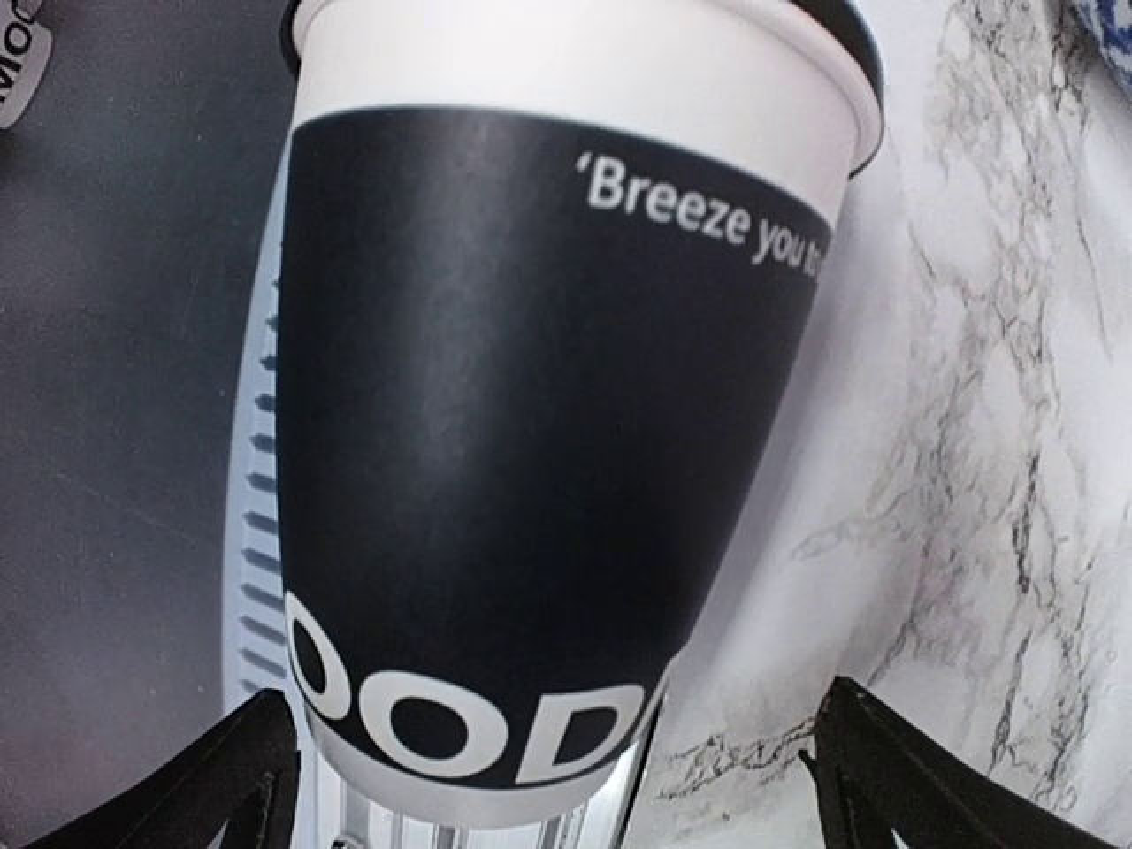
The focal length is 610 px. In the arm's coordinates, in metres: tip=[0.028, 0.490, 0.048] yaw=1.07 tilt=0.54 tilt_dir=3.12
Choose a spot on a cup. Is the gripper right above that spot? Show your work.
Cup: pixel (563, 207)
Spot straight below the gripper: (558, 730)
Gap right in the image ~ 0.013 m
Gap up in the image ~ 0.068 m
Image right, in the arm's axes = (cos(yaw), sin(yaw)) = (cos(1.07), sin(1.07)) = (0.480, 0.877)
Image up, in the arm's axes = (-sin(yaw), cos(yaw)) = (-0.877, 0.480)
Move = gap right * image right + gap up * image up = 0.013 * (0.480, 0.877) + 0.068 * (-0.877, 0.480) = (-0.053, 0.044) m
New position = tip + move = (0.028, 0.490) + (-0.053, 0.044) = (-0.025, 0.534) m
Distance to move = sqrt((-0.053)**2 + 0.044**2) = 0.069 m
Lined up (within 0.02 m)? 0.069 >= 0.02, so no
